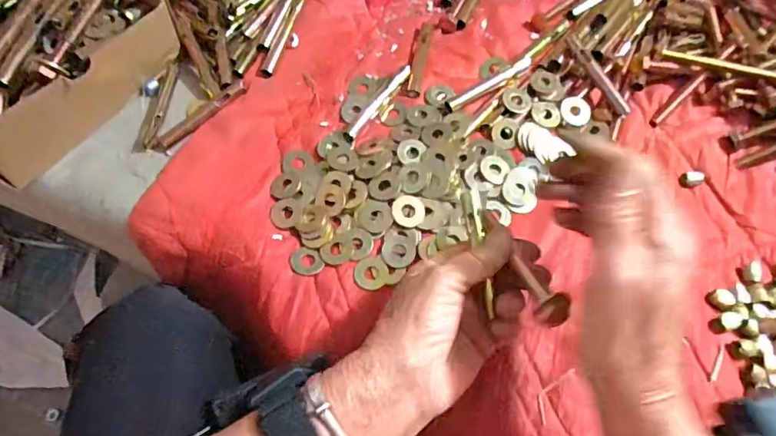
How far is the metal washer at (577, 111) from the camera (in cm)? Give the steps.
Edges: (559, 111), (591, 111)
Actual span ~ 2.7 cm
Span in the image = 591 - 559 = 32 px
Focal length ~ 510 px
Distance = focal length * actual span / span in the image = 510 * 2.7 / 32 = 43.0 cm
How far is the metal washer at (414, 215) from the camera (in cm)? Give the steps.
Edges: (391, 211), (425, 211)
Actual span ~ 2.6 cm
Span in the image = 425 - 391 = 34 px
Distance = focal length * actual span / span in the image = 510 * 2.6 / 34 = 39.0 cm
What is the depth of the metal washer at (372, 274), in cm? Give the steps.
Edges: (352, 274), (387, 274)
Actual span ~ 2.5 cm
Span in the image = 387 - 352 = 35 px
Distance = focal length * actual span / span in the image = 510 * 2.5 / 35 = 36.4 cm
